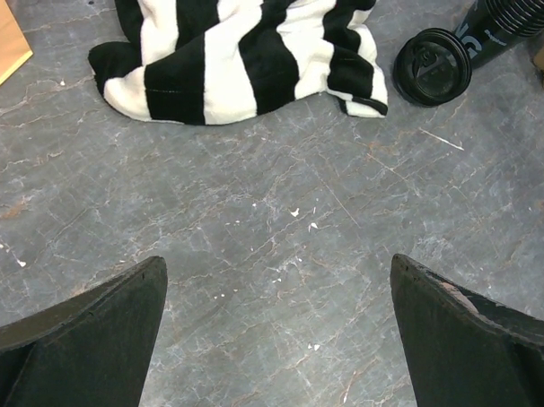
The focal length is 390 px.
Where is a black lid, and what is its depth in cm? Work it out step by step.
Position in the image: (433, 63)
Edges: (400, 92), (464, 46)
Size in the image = sqrt((464 - 400)**2 + (92 - 46)**2) = 79 px
Real size ~ 10.4 cm
Distance from the camera = focal length * real size / size in the image = 390 * 10.4 / 79 = 51.3 cm
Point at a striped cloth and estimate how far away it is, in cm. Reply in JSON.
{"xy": [218, 58], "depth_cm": 37.8}
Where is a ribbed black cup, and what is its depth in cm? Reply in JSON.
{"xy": [501, 21], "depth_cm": 45.8}
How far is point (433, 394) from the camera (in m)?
0.108
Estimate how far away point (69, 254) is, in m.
0.361
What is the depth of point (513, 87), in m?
0.567
